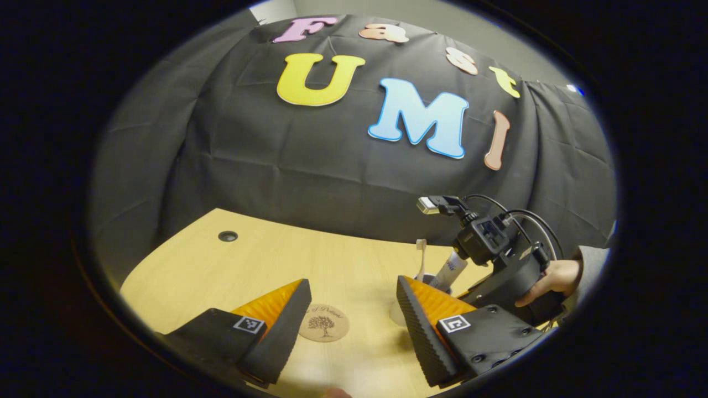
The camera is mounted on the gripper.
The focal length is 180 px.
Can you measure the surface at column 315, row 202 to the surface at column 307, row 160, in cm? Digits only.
18.9
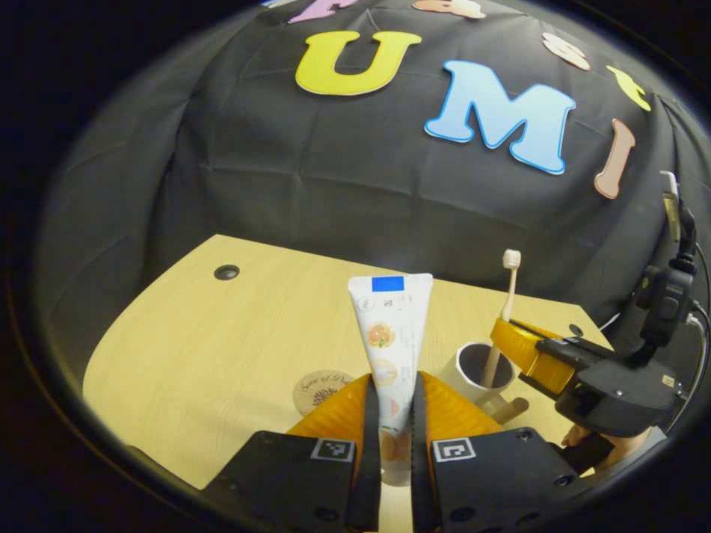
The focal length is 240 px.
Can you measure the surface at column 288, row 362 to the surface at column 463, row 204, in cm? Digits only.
59.2
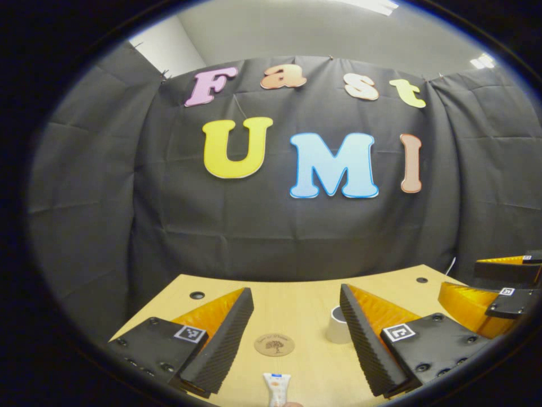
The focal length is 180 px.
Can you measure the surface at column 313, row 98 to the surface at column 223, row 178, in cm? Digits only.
64.8
